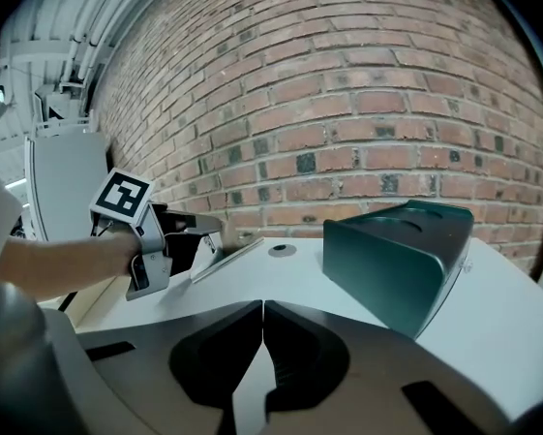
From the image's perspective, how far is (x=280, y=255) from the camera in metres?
0.278

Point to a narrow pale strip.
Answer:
[234, 257]

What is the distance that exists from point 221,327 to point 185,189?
1.700 feet

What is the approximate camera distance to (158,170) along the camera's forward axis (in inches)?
19.84

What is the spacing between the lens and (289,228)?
36.7cm

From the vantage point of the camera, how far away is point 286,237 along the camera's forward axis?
1.178 ft

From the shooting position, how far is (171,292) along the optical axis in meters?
0.198

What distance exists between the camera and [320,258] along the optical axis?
0.244 m

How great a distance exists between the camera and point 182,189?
474 mm

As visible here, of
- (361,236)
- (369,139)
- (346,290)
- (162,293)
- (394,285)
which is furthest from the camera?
(369,139)

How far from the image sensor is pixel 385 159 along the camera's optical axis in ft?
0.817

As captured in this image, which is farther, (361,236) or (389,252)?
(361,236)

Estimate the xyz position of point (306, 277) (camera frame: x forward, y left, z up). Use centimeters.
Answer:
(20.1, -5.2, -8.8)

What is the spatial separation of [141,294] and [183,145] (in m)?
0.467

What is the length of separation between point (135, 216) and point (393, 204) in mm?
437

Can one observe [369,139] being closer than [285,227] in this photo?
Yes

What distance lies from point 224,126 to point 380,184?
1.333ft

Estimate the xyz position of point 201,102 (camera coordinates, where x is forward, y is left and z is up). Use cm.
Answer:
(35.5, 20.5, 35.1)
